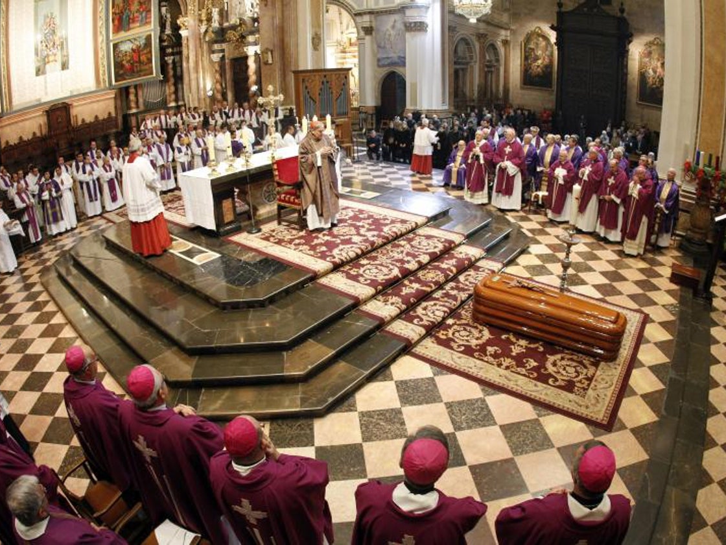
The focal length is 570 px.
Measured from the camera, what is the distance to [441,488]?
4.73 metres

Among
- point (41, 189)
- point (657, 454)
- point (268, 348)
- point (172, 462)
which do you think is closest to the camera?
point (172, 462)

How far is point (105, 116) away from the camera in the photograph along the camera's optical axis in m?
19.7

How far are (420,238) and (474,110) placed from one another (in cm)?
1505

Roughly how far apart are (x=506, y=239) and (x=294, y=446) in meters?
6.09

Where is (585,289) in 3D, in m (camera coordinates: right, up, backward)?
(3.20, -0.24, -8.23)

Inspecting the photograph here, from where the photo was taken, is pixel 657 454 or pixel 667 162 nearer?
pixel 657 454

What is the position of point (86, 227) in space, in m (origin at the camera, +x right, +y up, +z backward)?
(-6.01, 0.98, -12.31)

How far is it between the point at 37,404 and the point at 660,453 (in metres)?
6.25

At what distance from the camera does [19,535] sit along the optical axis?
2737 millimetres

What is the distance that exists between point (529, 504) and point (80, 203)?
42.3ft

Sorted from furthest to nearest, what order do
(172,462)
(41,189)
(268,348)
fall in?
(41,189) > (268,348) > (172,462)

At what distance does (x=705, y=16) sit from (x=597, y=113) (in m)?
10.9

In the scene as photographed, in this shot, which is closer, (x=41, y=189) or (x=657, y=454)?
(x=657, y=454)

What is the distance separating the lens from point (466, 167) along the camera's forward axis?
1252 centimetres

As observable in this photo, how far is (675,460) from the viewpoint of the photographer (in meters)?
5.05

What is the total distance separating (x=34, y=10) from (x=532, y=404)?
34.3 ft

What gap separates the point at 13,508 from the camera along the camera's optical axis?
263 cm

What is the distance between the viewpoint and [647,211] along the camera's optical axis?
30.4ft

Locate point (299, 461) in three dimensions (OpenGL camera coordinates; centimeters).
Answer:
(-36, -106, -318)

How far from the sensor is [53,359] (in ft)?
23.0

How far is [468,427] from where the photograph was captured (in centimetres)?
548

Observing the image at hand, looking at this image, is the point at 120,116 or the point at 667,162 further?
the point at 120,116
